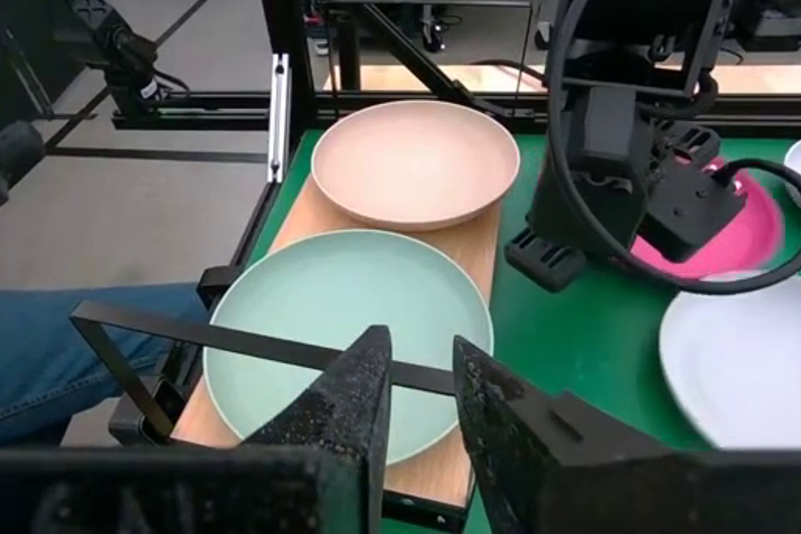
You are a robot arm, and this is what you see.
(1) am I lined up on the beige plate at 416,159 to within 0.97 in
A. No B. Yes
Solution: A
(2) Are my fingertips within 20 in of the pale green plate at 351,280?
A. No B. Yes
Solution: B
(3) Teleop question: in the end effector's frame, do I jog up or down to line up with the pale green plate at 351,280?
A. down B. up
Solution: A
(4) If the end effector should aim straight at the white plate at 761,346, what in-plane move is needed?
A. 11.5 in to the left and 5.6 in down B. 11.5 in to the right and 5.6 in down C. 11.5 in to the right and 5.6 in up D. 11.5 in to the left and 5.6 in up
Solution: B
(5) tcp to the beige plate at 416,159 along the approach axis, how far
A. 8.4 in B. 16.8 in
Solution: B
